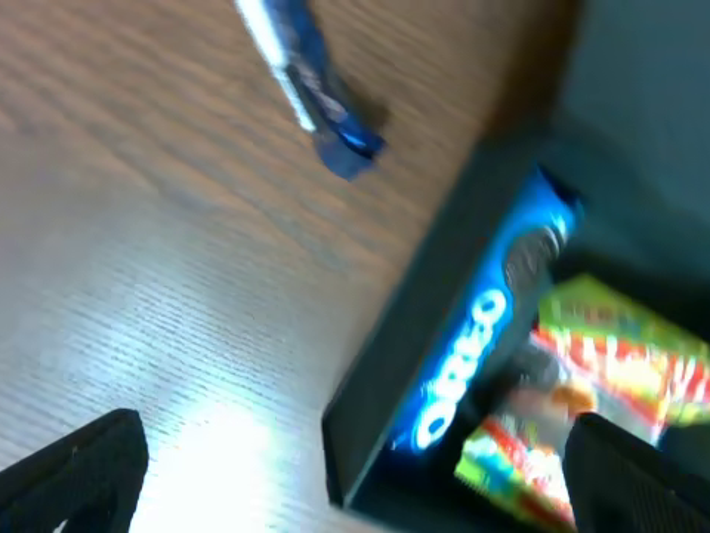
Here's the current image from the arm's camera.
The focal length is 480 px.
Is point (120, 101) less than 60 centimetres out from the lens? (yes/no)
Yes.

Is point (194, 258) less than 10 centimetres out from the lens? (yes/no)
No.

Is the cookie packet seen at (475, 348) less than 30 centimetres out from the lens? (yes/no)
Yes.

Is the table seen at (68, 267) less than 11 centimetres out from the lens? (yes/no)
No.

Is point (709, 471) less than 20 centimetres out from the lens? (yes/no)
No.

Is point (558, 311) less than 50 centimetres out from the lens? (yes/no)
Yes.

